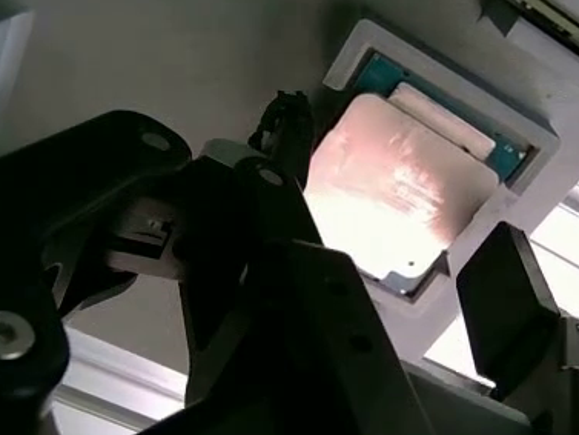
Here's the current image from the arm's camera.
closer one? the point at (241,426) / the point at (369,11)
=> the point at (241,426)
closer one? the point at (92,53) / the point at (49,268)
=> the point at (49,268)
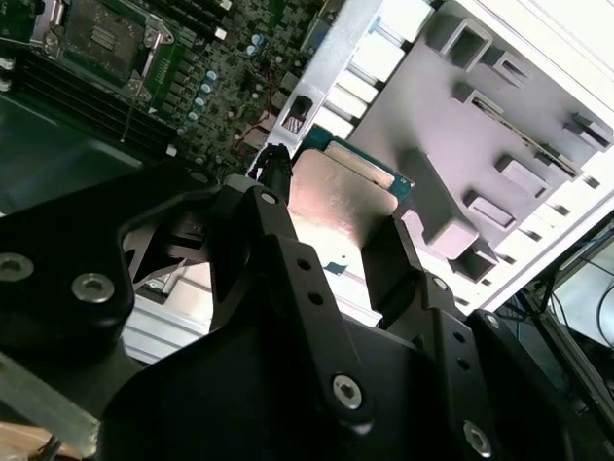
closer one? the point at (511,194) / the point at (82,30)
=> the point at (82,30)
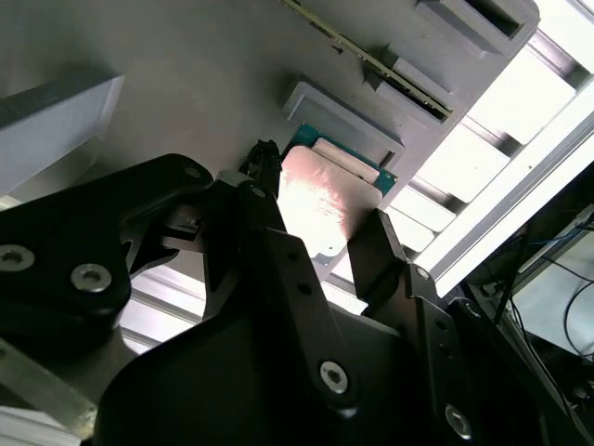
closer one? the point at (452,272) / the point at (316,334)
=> the point at (316,334)
